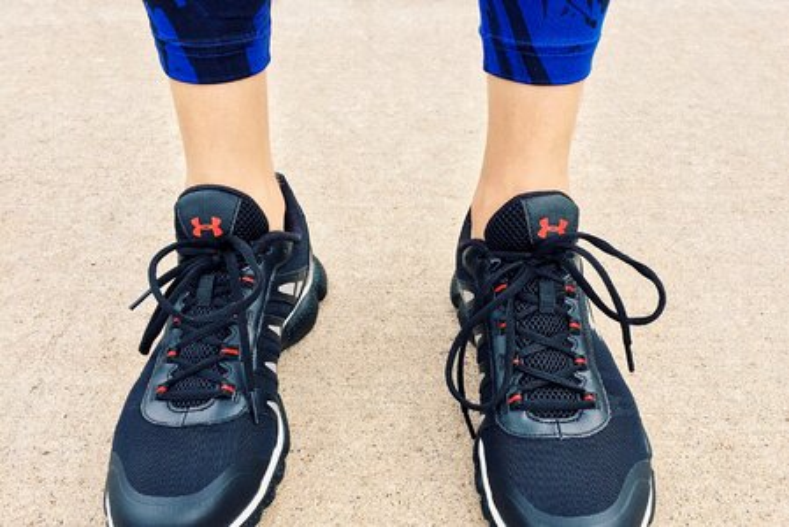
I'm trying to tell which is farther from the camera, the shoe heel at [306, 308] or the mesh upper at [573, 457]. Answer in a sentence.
Looking at the shoe heel at [306, 308] and the mesh upper at [573, 457], the one further back is the shoe heel.
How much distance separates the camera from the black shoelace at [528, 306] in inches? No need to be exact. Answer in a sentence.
Along the camera's viewing axis, the black shoelace at [528, 306] is 28 inches out.
